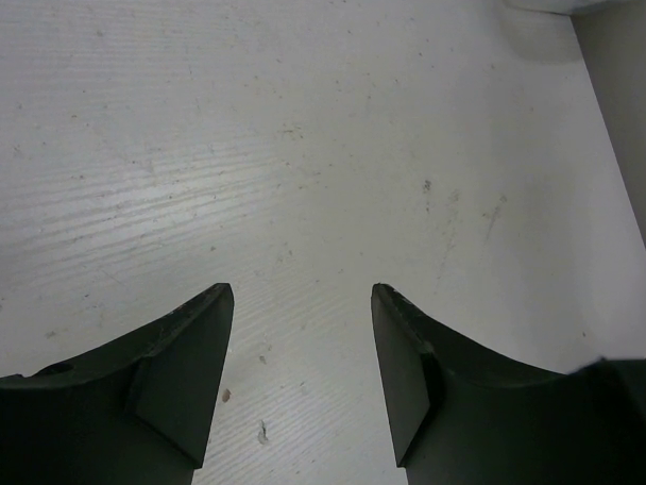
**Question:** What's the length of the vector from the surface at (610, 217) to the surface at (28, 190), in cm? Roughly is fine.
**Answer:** 56

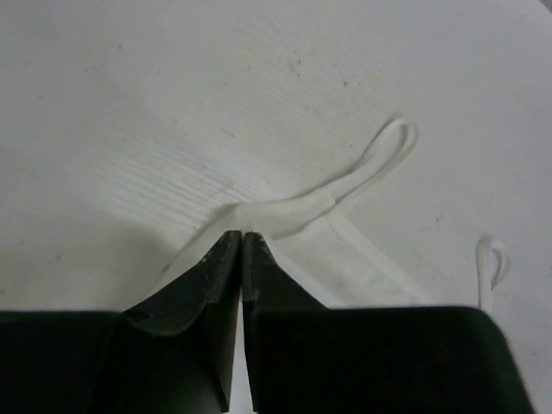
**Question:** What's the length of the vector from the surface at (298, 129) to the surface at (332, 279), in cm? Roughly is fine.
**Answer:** 11

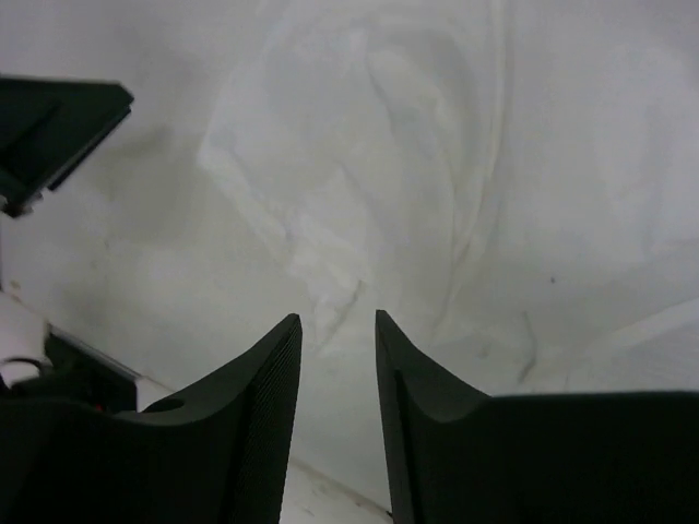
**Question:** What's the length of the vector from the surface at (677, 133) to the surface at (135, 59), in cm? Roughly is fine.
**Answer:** 36

